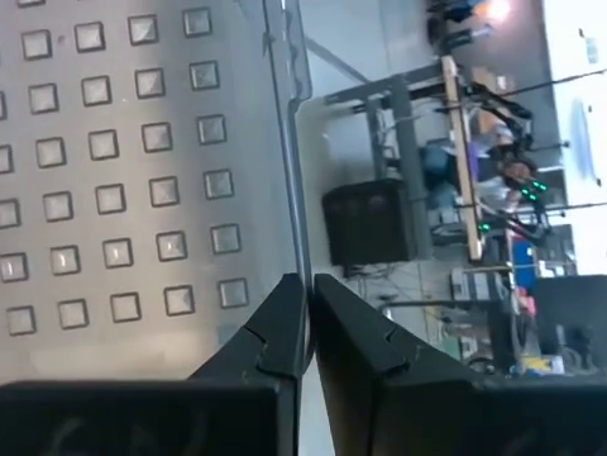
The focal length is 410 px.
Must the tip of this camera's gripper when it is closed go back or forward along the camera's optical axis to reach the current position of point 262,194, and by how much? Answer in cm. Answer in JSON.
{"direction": "forward", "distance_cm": 3.2}

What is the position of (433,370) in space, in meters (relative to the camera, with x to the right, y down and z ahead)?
(0.019, 0.021, 0.062)

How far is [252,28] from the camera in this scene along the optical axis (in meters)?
0.142

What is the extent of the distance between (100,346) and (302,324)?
0.302 ft

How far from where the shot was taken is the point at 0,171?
0.461ft

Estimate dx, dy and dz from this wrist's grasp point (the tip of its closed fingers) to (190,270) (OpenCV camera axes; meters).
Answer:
(-0.042, -0.004, 0.029)

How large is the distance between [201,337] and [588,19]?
4.489 metres

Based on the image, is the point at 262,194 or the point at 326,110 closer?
the point at 262,194

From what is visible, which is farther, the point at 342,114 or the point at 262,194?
the point at 342,114

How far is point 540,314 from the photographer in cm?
271.2

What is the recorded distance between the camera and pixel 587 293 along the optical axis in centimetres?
261.1

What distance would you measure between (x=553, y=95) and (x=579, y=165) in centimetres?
63.3

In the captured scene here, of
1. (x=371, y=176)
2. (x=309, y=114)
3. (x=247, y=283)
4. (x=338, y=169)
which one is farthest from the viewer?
(x=371, y=176)

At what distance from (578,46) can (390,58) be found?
1.532 meters

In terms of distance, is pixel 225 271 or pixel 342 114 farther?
pixel 342 114

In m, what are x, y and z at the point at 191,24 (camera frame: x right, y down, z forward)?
(-0.040, -0.072, 0.142)

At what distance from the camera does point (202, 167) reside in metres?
0.141

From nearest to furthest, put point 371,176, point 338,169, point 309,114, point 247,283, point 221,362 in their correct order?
point 221,362 < point 247,283 < point 309,114 < point 338,169 < point 371,176

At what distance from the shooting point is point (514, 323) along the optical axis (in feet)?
9.186

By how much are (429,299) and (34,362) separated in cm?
359.6

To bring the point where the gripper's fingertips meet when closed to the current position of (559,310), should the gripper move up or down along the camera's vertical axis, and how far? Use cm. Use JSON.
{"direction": "down", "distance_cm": 50.3}

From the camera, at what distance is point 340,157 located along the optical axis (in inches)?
118.12

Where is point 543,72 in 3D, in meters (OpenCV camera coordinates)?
(2.095, -1.359, 3.701)

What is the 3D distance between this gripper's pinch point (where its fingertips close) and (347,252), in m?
2.587

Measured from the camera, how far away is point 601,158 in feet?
11.549

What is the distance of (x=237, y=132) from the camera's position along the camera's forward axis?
0.464 ft

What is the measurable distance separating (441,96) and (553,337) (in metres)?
1.685
